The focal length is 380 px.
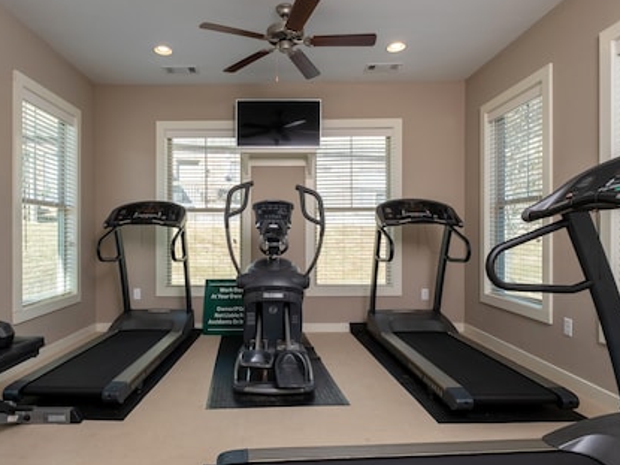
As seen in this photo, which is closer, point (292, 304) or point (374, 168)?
point (292, 304)

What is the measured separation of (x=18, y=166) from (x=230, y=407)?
2579mm

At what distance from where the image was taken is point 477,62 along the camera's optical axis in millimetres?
4184

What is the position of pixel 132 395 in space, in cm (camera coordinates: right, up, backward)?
(-127, -116, -255)

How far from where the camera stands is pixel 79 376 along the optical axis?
8.28ft

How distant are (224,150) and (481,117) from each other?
2.82 m

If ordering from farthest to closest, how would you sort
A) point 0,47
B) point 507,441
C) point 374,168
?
point 374,168 → point 0,47 → point 507,441

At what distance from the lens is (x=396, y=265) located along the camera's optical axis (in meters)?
4.56

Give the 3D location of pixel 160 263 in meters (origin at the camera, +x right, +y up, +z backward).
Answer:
(-1.78, -0.38, -4.32)

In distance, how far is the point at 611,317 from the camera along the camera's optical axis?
1.79m

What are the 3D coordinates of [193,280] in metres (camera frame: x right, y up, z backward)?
(-1.41, -0.58, -4.41)

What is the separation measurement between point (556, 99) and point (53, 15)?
160 inches

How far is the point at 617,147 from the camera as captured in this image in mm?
2728

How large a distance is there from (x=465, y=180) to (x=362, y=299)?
5.95ft

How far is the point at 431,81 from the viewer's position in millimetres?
4607

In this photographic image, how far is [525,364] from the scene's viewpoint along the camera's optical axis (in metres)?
3.51

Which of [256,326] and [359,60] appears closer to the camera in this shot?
[256,326]

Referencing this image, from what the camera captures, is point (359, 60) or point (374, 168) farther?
point (374, 168)

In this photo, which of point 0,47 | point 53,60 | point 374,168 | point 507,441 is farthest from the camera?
point 374,168

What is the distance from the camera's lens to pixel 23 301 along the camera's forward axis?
2960 millimetres

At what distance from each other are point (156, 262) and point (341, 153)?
254 centimetres

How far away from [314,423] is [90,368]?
1.72 meters

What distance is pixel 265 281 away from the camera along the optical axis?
118 inches
